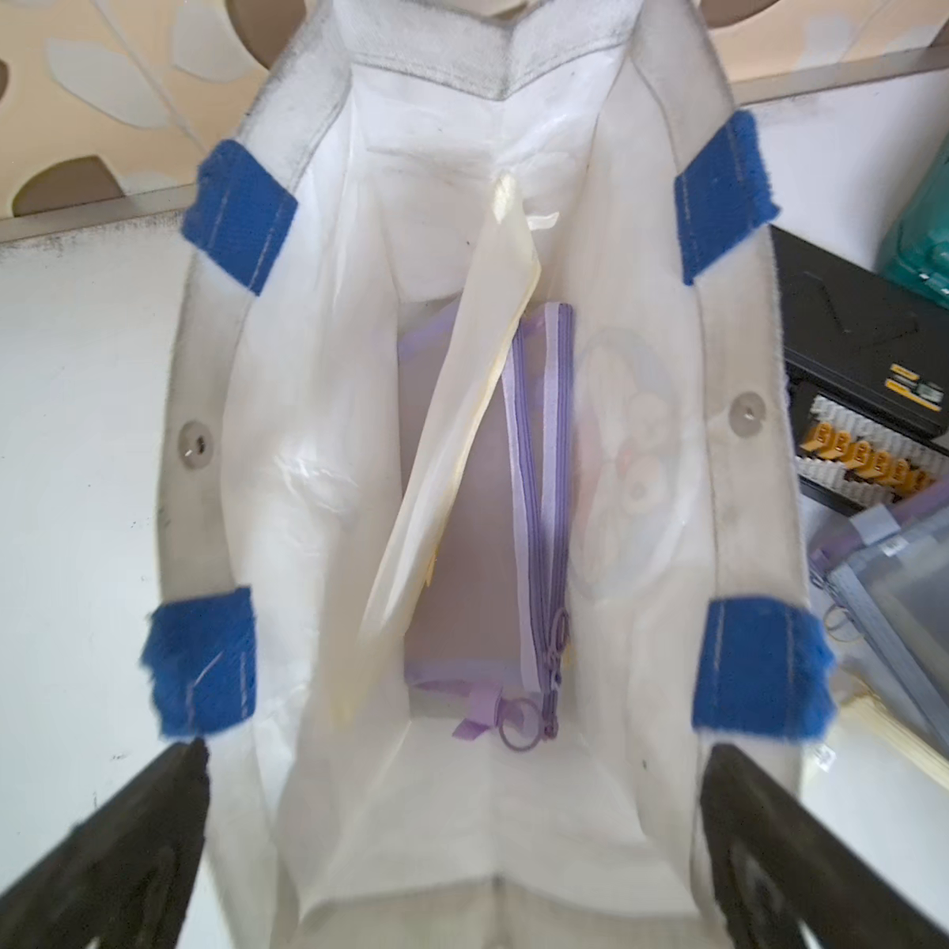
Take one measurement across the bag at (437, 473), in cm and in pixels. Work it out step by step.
True size ≈ 19.2 cm
Edge pixels: (162, 473), (792, 473)
Size in the image = 792 − 162 = 630 px
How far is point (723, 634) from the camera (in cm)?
16.7
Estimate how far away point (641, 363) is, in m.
0.218
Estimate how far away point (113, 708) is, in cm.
37.9
